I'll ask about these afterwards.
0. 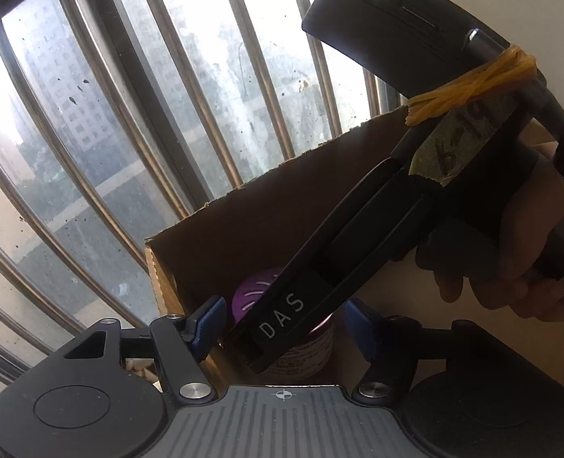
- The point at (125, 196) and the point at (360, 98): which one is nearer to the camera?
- the point at (125, 196)
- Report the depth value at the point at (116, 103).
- 438 mm
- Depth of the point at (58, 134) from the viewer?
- 410 mm
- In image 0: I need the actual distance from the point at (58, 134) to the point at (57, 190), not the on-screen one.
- 115 mm
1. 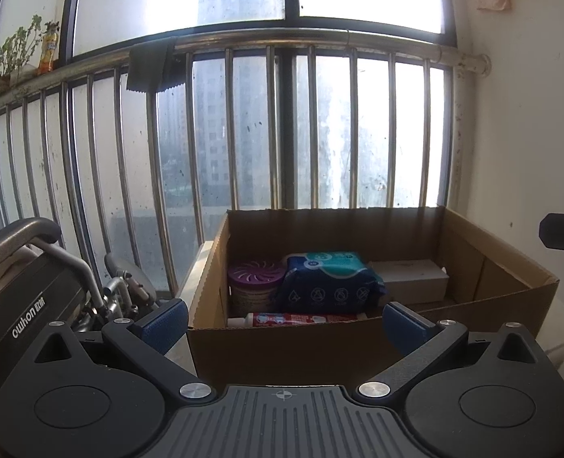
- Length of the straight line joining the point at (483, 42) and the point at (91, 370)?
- 1217 mm
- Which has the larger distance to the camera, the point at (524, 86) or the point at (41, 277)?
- the point at (524, 86)
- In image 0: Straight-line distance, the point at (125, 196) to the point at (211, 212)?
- 422 mm
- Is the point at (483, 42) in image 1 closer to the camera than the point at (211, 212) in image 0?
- nope
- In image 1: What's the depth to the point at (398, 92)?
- 857 mm
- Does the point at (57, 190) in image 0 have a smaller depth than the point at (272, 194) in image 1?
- yep
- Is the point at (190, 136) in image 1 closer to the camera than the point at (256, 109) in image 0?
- nope
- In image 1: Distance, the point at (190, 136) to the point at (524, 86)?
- 1027 mm
